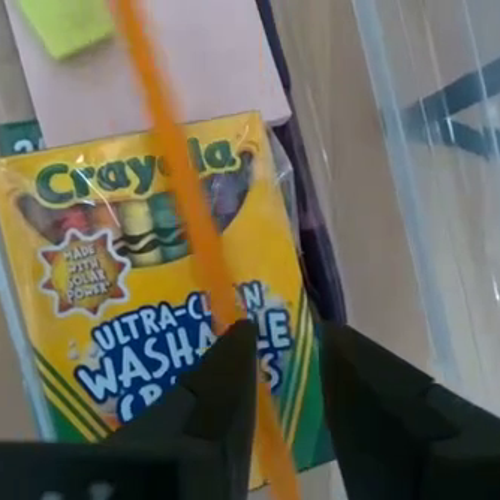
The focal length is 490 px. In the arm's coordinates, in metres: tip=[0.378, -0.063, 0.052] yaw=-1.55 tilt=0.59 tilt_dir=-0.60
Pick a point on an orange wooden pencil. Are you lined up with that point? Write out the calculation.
Orange wooden pencil: at (213, 276)
Going straight down, the gripper lands at: (250, 347)
Gap right in the picture ≈ -0.009 m
Gap up in the picture ≈ 0.018 m
Picture right, in the arm's axes = (cos(yaw), sin(yaw)) = (cos(-1.55), sin(-1.55)) = (0.021, -1.000)
Picture up, in the arm's axes = (-sin(yaw), cos(yaw)) = (1.000, 0.021)
Move = gap right × picture right + gap up × picture up = -0.009 × (0.021, -1.000) + 0.018 × (1.000, 0.021) = (0.018, 0.009) m
Target = tip + move = (0.378, -0.063) + (0.018, 0.009) = (0.396, -0.054) m
Length of the move = √(0.018² + 0.009²) = 0.02012 m
Lined up (within 0.02 m)? 0.02012 ≥ 0.02, so no
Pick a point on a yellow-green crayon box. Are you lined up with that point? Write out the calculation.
Yellow-green crayon box: at (117, 316)
Going straight down, the gripper lands at: (250, 347)
Gap right in the picture ≈ -0.033 m
Gap up in the picture ≈ 0.008 m
Picture right, in the arm's axes = (cos(yaw), sin(yaw)) = (cos(-1.55), sin(-1.55)) = (0.021, -1.000)
Picture up, in the arm's axes = (-sin(yaw), cos(yaw)) = (1.000, 0.021)
Move = gap right × picture right + gap up × picture up = -0.033 × (0.021, -1.000) + 0.008 × (1.000, 0.021) = (0.007, 0.033) m
Target = tip + move = (0.378, -0.063) + (0.007, 0.033) = (0.385, -0.030) m
Length of the move = √(0.007² + 0.033²) = 0.034 m
Lined up (within 0.02 m)? 0.034 ≥ 0.02, so no
